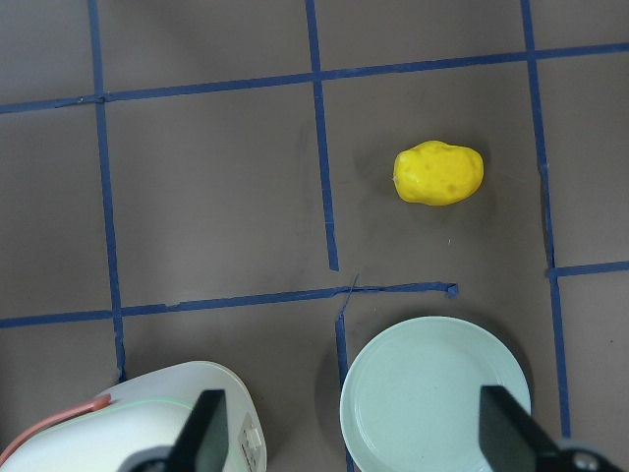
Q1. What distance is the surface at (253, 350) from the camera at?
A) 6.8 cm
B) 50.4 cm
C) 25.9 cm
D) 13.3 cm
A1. B

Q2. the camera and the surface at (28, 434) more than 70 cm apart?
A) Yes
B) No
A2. B

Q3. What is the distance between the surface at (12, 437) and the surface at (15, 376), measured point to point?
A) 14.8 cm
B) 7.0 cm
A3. B

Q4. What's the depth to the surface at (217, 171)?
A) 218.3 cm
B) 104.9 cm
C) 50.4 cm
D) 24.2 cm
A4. C

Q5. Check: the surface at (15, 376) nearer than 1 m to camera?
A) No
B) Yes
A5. B

